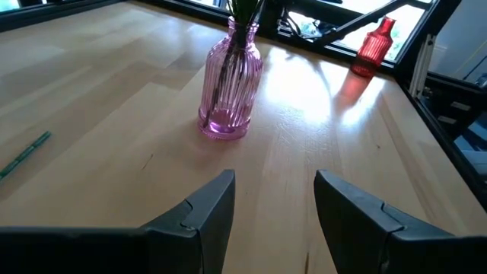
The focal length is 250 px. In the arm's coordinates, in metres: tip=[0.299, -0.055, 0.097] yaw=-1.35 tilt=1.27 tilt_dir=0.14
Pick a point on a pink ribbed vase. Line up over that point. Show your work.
Pink ribbed vase: pixel (229, 87)
Spot straight below the gripper: below the picture
Error right in the picture: about -0.018 m
Error up in the picture: about 0.170 m
Picture right, in the arm's axes = (cos(yaw), sin(yaw)) = (cos(-1.35), sin(-1.35)) = (0.219, -0.976)
Picture up, in the arm's axes = (-sin(yaw), cos(yaw)) = (0.976, 0.219)
Move = error right * picture right + error up * picture up = -0.018 * (0.219, -0.976) + 0.170 * (0.976, 0.219) = (0.162, 0.055) m
Target = tip + move = (0.299, -0.055) + (0.162, 0.055) = (0.461, 0.000) m
Distance to move = sqrt(0.162^2 + 0.055^2) = 0.171 m
Lined up already (within 0.02 m)? 0.171 >= 0.02, so no
